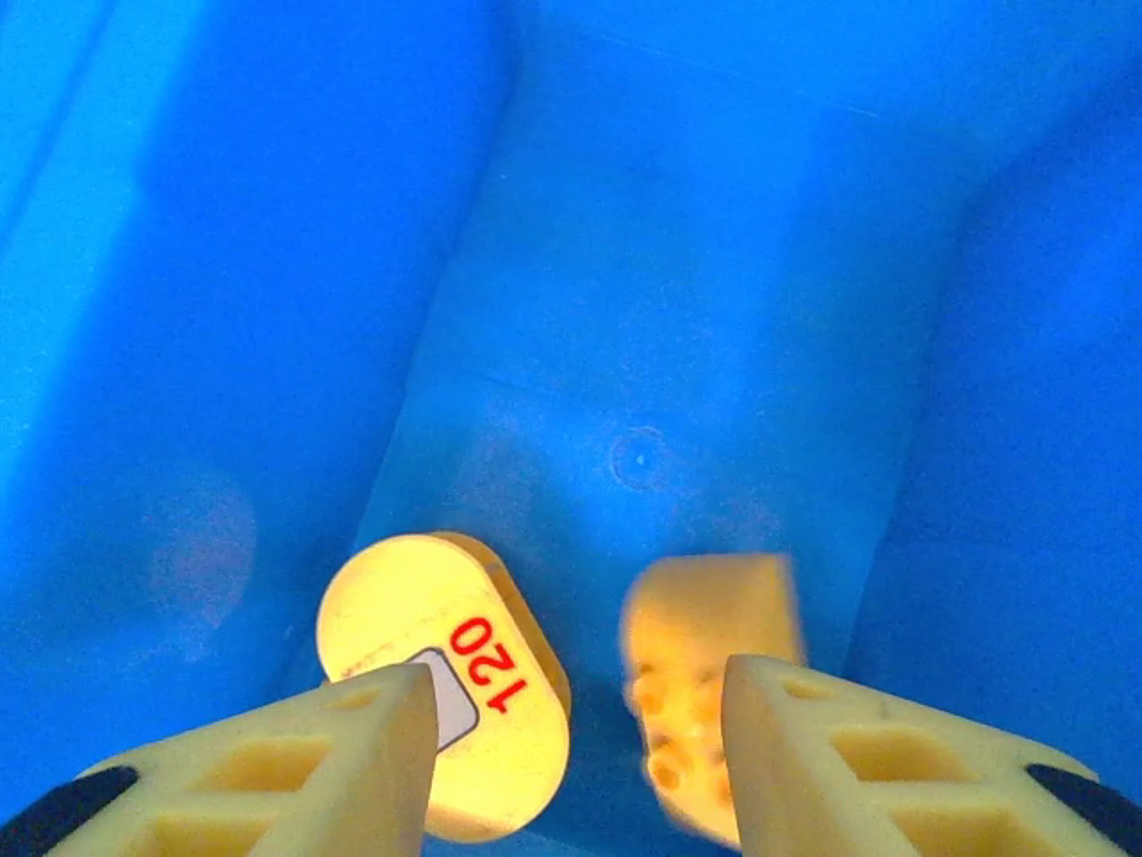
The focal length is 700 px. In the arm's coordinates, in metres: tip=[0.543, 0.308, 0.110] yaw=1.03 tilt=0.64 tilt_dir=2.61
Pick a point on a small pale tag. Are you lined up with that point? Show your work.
Small pale tag: at (450, 702)
Spot straight below the gripper: (581, 637)
Error right in the picture ≈ -0.027 m
Error up in the picture ≈ -0.009 m
Picture right, in the arm's axes = (cos(yaw), sin(yaw)) = (cos(1.03), sin(1.03)) = (0.515, 0.857)
Picture up, in the arm's axes = (-sin(yaw), cos(yaw)) = (-0.857, 0.515)
Move = error right × picture right + error up × picture up = -0.027 × (0.515, 0.857) + (-0.009) × (-0.857, 0.515) = (-0.006, -0.028) m
Goal = tip + move = (0.543, 0.308) + (-0.006, -0.028) = (0.537, 0.280) m
Length of the move = √((-0.006)² + (-0.028)²) = 0.029 m
Lined up (within 0.02 m)? 0.029 ≥ 0.02, so no
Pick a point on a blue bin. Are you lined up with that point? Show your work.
Blue bin: at (714, 268)
Spot straight below the gripper: (581, 637)
Error right in the picture ≈ 0.036 m
Error up in the picture ≈ 0.093 m
Picture right, in the arm's axes = (cos(yaw), sin(yaw)) = (cos(1.03), sin(1.03)) = (0.515, 0.857)
Picture up, in the arm's axes = (-sin(yaw), cos(yaw)) = (-0.857, 0.515)
Move = error right × picture right + error up × picture up = 0.036 × (0.515, 0.857) + 0.093 × (-0.857, 0.515) = (-0.061, 0.079) m
Goal = tip + move = (0.543, 0.308) + (-0.061, 0.079) = (0.482, 0.387) m
Length of the move = √((-0.061)² + 0.079²) = 0.100 m
Lined up (within 0.02 m)? 0.100 ≥ 0.02, so no
